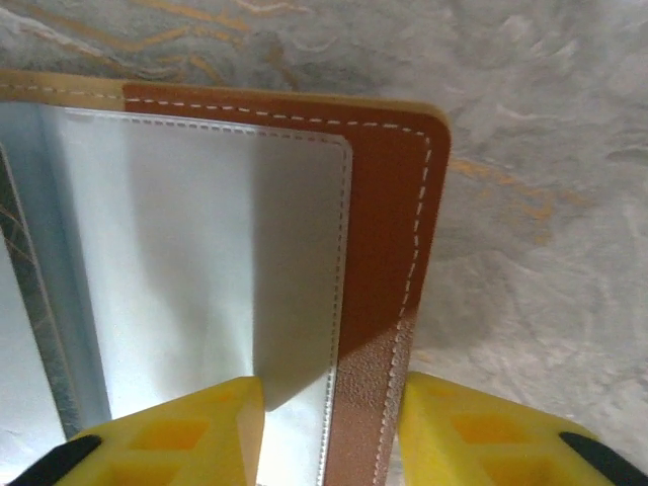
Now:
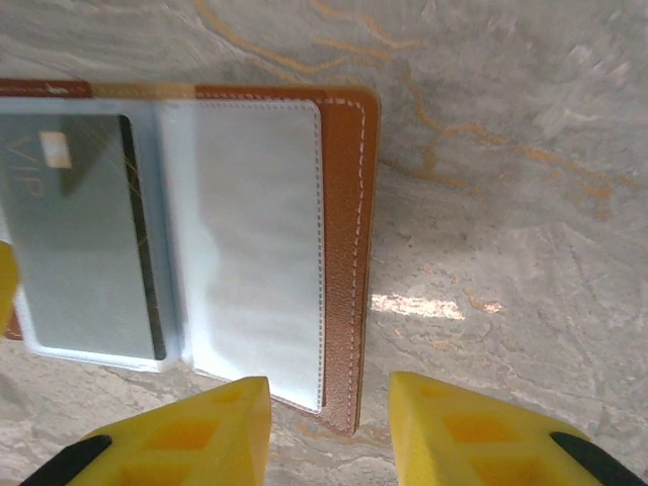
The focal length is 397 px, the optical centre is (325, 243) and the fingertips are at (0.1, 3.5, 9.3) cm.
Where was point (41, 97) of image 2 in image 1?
out of view
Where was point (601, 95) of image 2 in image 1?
[542, 86]
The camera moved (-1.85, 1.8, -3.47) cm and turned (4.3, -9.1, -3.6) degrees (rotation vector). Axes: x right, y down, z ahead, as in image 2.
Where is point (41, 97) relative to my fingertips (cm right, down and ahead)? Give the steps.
In image 1: out of view, so can't triangulate
Estimated depth: about 12.8 cm
Right of the camera: about -9.3 cm
Down from the camera: about -4.8 cm
From the fingertips = (right, down, depth) - fingertips = (-9.3, -4.8, 12.8) - (0.1, 3.5, 9.3) = (-9.4, -8.3, 3.5) cm
Between the fingers? no
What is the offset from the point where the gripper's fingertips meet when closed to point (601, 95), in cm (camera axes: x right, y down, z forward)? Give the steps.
In image 1: (542, 86)
Lens distortion: small
Without the rotation = (542, 86) rotated by (-4.3, 9.1, 3.6) degrees = (635, 121)
Shift in x = 635 - 601 = 34 px
Pixels from centre = 635 - 325 = 310 px
Depth = (focal length * move right - pixels from centre * move ahead) / shift = (397 * (-1.85) - 310 * (-3.47)) / 34 = (-734.45 - (-1075.7)) / 34 = 341.25 / 34 = 10.0 cm
Right of the camera = (x - centre x) * depth / focal length = (601 - 325) * 10.0 / 397 = 7.0 cm
Down from the camera = (y - centre y) * depth / focal length = (95 - 243) * 10.0 / 397 = -3.7 cm
From the fingertips = (right, down, depth) - fingertips = (7.0, -3.7, 10.0) - (0.1, 3.5, 9.3) = (6.9, -7.2, 0.7) cm
Between the fingers? no
